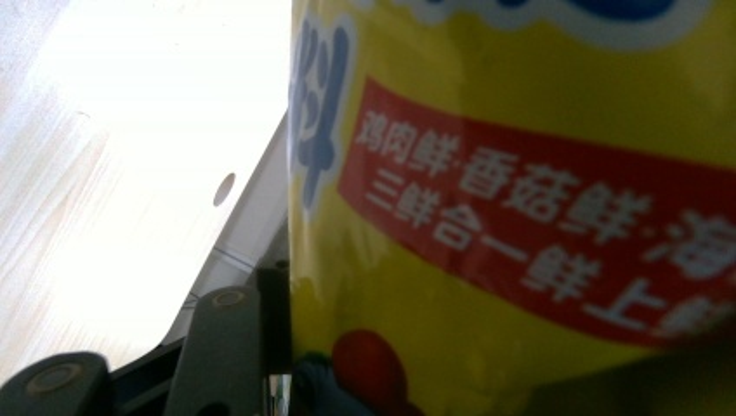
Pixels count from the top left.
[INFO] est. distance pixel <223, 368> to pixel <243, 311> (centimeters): 1.7
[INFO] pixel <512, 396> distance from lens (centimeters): 5.5
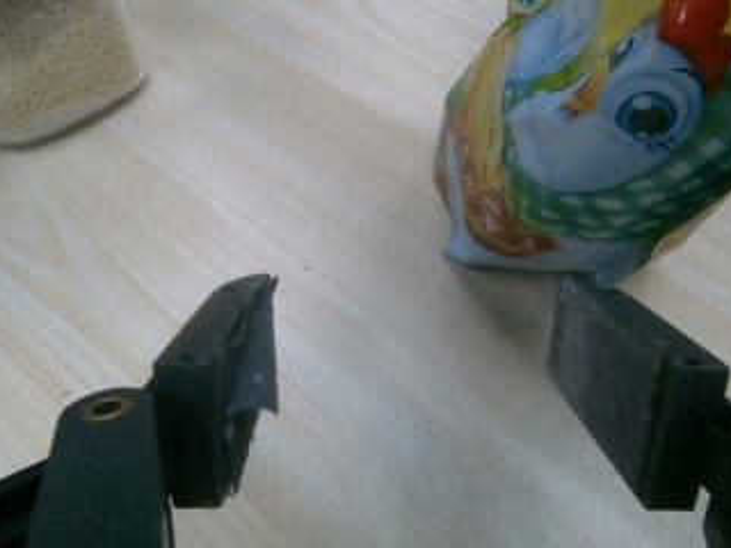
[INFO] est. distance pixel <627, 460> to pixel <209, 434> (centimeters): 6.2
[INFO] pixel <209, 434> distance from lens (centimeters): 6.5
